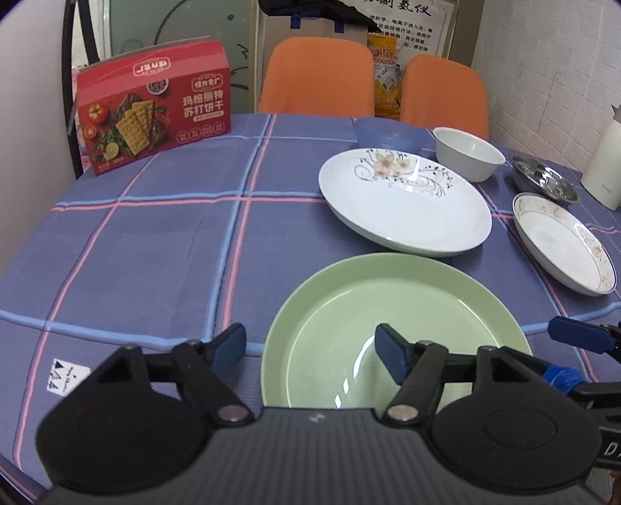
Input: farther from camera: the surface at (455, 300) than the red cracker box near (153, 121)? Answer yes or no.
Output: No.
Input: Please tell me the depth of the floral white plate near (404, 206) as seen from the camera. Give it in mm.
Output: About 294 mm.
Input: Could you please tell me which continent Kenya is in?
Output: Africa
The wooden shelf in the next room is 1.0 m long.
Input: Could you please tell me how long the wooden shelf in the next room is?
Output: The wooden shelf in the next room is 1.0 m long.
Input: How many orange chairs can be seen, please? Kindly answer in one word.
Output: Two
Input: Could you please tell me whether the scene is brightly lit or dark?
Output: The scene is brightly lit, and the objects are easy to see.
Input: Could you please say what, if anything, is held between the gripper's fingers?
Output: The gripper does not appear to be holding anything.
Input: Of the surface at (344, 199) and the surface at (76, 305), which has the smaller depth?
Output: It's the surface at (76, 305).
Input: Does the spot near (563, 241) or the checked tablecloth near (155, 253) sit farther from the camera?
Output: the spot near (563, 241)
